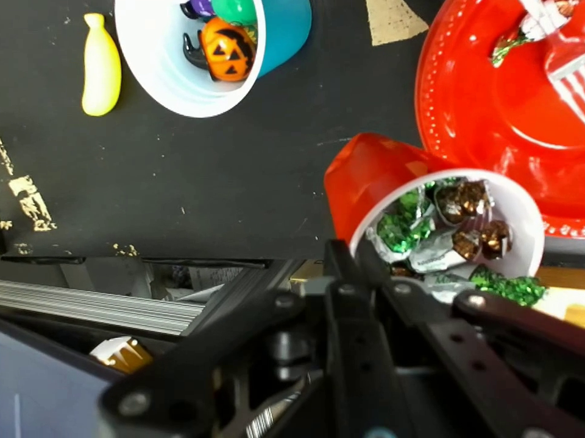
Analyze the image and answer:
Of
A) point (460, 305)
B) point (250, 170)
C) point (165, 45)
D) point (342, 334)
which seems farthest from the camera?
point (250, 170)

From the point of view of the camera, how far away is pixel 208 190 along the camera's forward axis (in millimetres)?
453

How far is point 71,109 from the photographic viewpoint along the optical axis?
0.47 metres

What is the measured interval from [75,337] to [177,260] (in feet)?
0.49

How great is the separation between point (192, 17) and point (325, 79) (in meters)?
0.11

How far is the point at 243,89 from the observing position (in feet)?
0.83

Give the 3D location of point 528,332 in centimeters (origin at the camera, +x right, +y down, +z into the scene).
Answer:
(5.6, 2.7, 11.1)

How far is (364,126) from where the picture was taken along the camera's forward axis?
0.36m

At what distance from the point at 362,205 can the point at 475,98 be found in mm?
178

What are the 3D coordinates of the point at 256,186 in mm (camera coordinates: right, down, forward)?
(-35, -31, 428)

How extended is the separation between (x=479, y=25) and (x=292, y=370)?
0.803 ft

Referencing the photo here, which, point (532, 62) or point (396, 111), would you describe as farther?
point (396, 111)

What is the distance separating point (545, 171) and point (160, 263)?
412 mm

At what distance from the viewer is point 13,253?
65.6cm

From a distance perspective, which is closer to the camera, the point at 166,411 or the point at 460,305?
the point at 166,411

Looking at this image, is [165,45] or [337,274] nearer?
[337,274]

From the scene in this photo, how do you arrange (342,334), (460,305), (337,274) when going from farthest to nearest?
1. (337,274)
2. (460,305)
3. (342,334)

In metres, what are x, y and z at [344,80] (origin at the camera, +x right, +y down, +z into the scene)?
(0.040, -0.108, 0.350)

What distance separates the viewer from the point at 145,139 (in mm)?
453

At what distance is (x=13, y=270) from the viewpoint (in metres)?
0.67

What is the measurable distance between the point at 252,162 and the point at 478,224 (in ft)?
0.87

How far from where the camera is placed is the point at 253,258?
1.544 feet

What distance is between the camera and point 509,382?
86 millimetres
